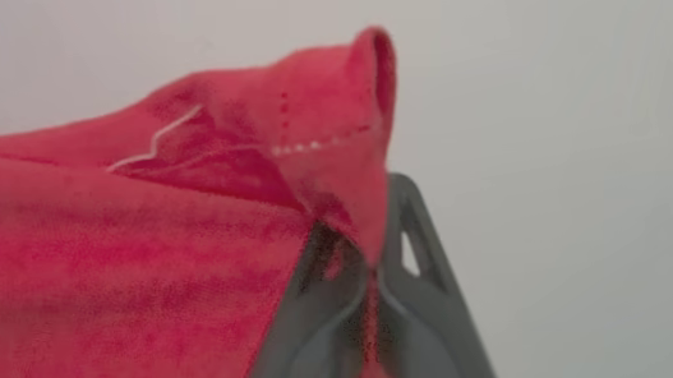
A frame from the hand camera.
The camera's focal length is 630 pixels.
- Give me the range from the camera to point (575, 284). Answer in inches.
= 13.6
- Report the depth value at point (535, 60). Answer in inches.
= 13.6
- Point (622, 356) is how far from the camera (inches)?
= 14.2
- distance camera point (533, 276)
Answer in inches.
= 13.3
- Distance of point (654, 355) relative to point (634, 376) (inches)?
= 0.7
